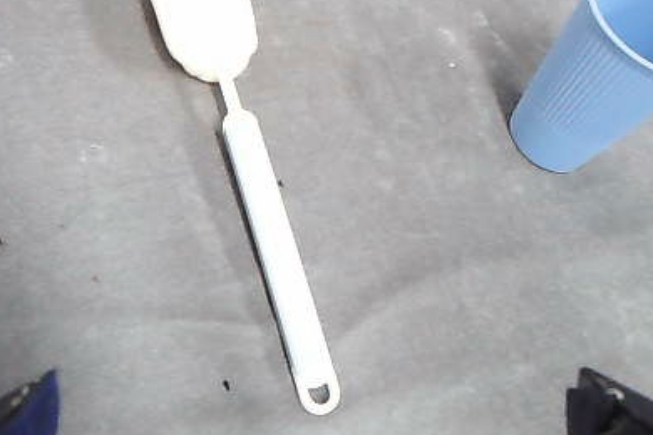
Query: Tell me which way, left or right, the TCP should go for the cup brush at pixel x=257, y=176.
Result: Left
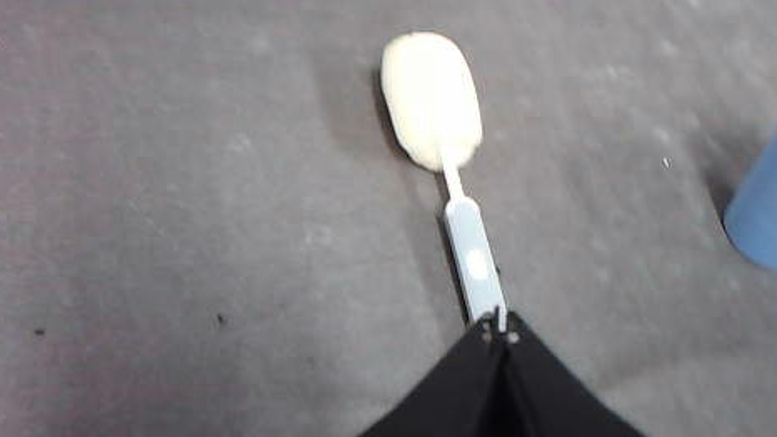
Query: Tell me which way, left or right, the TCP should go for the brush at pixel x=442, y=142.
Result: Left
